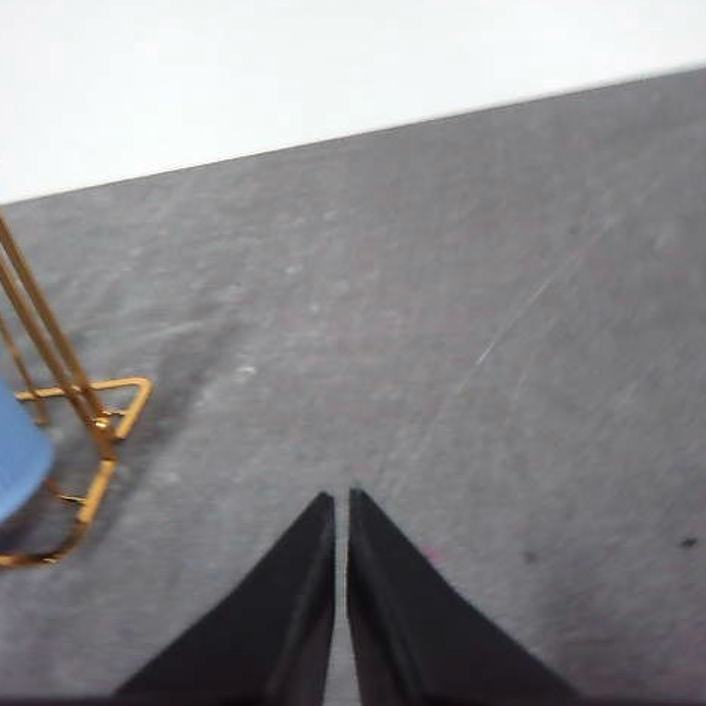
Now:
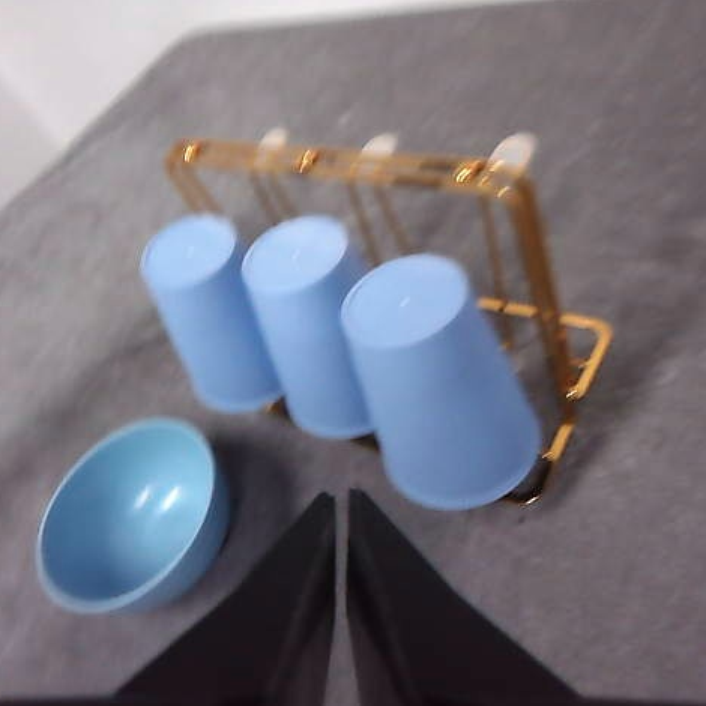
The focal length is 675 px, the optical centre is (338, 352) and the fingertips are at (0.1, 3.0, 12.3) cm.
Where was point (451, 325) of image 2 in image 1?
out of view
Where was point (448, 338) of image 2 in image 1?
out of view
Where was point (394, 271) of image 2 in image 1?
out of view
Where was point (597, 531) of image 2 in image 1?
[140, 550]
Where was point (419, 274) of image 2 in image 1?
out of view
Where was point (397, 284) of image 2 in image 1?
out of view
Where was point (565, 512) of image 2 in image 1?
[106, 548]
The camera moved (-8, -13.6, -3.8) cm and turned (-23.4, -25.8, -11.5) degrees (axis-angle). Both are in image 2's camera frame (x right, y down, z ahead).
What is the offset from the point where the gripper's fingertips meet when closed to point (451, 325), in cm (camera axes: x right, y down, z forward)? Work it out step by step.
In image 1: out of view, so can't triangulate
Depth ≈ 27.4 cm
Right of the camera = (x - centre x) × depth / focal length = (451 - 338) × 27.4 / 675 = 4.6 cm
Down from the camera = (y - centre y) × depth / focal length = (325 - 352) × 27.4 / 675 = -1.1 cm
From the fingertips = (right, down, depth) - fingertips = (4.6, -1.1, 27.4) - (0.1, 3.0, 12.3) = (4.5, -4.1, 15.1) cm
Would the fingertips close on that exact spot? no
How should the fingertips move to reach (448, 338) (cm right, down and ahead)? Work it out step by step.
In image 1: out of view, so can't triangulate
Depth ≈ 27.5 cm
Right of the camera = (x - centre x) × depth / focal length = (448 - 338) × 27.5 / 675 = 4.5 cm
Down from the camera = (y - centre y) × depth / focal length = (338 - 352) × 27.5 / 675 = -0.6 cm
From the fingertips = (right, down, depth) - fingertips = (4.5, -0.6, 27.5) - (0.1, 3.0, 12.3) = (4.4, -3.6, 15.2) cm
Would the fingertips close on that exact spot? no
